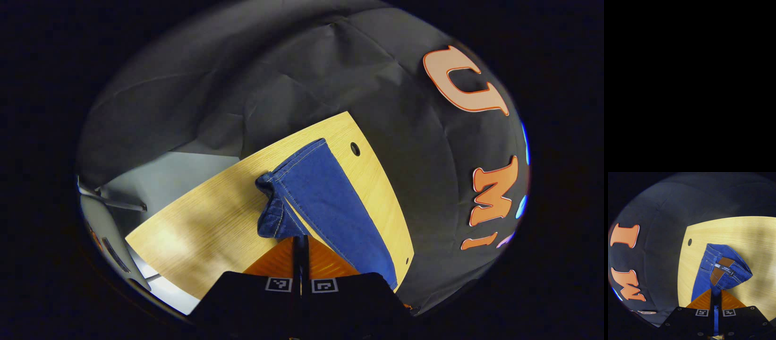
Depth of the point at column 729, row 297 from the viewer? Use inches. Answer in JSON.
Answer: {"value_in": 3.6}
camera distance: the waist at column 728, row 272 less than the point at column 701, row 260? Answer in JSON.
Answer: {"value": true}
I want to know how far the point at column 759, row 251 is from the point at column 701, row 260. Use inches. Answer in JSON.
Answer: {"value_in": 11.5}
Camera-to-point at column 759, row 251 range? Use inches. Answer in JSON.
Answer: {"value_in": 6.4}
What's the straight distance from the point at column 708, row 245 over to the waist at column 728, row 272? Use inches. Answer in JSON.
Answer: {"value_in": 9.2}
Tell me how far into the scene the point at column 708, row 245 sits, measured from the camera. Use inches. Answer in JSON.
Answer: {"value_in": 13.6}
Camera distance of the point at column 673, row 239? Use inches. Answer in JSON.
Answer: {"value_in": 24.6}
